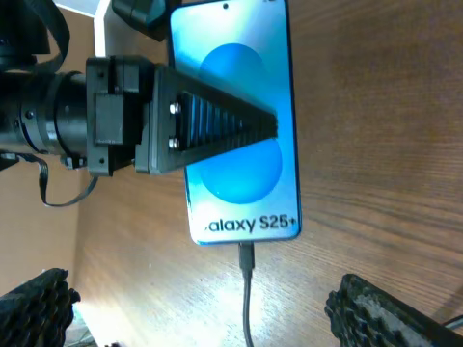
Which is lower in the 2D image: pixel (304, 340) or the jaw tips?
Pixel (304, 340).
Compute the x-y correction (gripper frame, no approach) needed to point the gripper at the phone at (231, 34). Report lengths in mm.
13 mm to the right, 69 mm up.
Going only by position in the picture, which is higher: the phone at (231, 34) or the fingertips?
The phone at (231, 34).
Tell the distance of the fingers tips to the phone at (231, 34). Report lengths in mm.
Approx. 134 mm.
